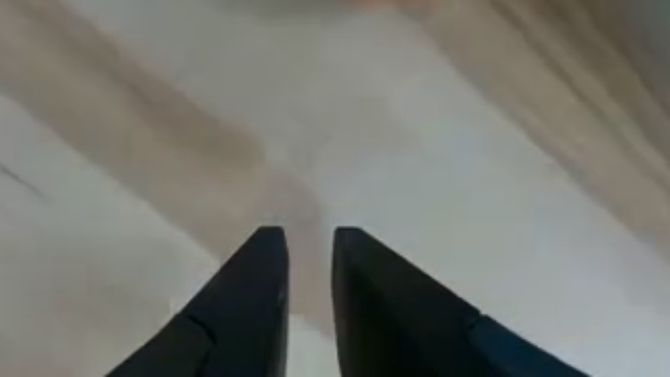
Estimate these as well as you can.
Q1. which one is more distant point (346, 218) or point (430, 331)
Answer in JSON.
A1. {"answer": "point (346, 218)"}

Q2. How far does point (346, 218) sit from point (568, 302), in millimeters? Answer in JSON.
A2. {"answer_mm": 53}

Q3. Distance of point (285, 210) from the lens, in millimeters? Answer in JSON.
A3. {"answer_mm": 132}

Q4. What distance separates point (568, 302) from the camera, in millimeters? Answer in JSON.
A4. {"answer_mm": 152}

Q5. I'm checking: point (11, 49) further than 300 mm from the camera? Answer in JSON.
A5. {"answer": false}

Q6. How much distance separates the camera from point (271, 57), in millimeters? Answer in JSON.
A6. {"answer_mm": 119}

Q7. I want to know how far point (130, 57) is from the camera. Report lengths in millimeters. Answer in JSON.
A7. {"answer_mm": 115}

